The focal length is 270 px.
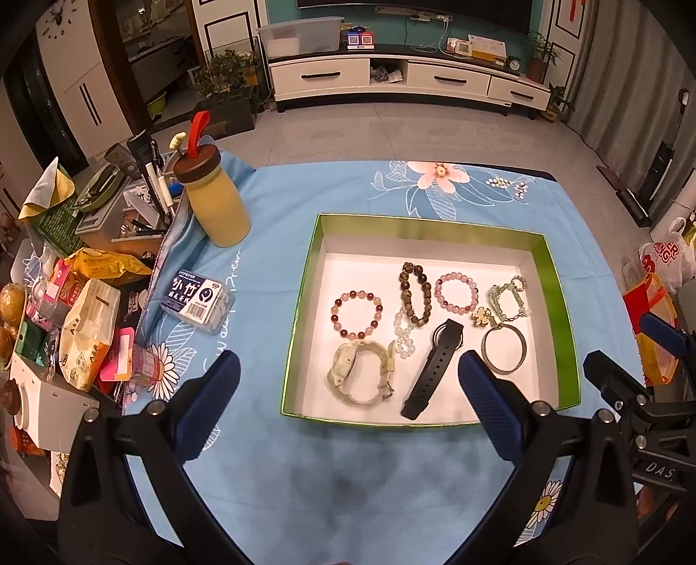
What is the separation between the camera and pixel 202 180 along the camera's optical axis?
0.881ft

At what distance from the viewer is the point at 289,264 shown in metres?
0.342

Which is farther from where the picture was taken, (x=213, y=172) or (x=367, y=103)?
(x=367, y=103)

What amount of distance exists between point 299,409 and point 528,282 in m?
0.315

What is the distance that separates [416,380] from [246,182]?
0.406 metres

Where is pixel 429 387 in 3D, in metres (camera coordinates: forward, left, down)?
(0.233, -0.078, 0.108)

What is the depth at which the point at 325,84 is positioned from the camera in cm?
134.8

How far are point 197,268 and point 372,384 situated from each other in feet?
0.929

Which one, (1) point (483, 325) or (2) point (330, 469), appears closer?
(2) point (330, 469)

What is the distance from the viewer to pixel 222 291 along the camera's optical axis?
0.292 m

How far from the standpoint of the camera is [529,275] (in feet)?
0.967

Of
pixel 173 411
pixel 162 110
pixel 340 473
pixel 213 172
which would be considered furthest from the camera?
pixel 162 110

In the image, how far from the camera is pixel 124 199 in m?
0.307

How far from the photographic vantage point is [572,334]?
7.68 inches

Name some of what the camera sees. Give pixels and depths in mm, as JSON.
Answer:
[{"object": "blue cloth", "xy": [279, 270], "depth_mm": 337}, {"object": "black watch", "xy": [435, 361], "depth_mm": 240}, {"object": "green box", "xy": [561, 304], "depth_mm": 219}]

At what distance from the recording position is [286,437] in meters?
0.233

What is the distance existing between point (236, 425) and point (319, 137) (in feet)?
4.655

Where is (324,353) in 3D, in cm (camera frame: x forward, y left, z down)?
(27.6, 2.5, 8.4)
